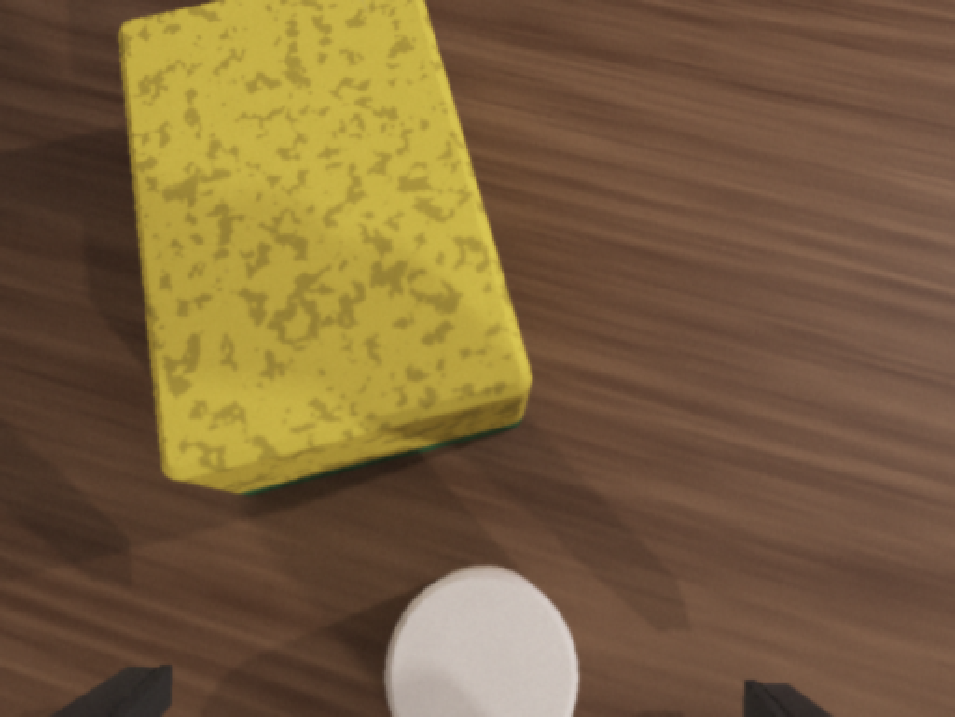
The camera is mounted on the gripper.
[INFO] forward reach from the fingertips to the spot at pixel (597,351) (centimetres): 3
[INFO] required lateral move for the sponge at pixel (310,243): left
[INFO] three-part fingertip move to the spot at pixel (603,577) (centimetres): 3 right; 1 up; 2 forward
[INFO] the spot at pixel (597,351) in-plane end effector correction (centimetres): 3 right; 6 up
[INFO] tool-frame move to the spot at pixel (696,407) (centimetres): 6 right; 5 up; 3 forward
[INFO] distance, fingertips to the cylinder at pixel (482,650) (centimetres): 2
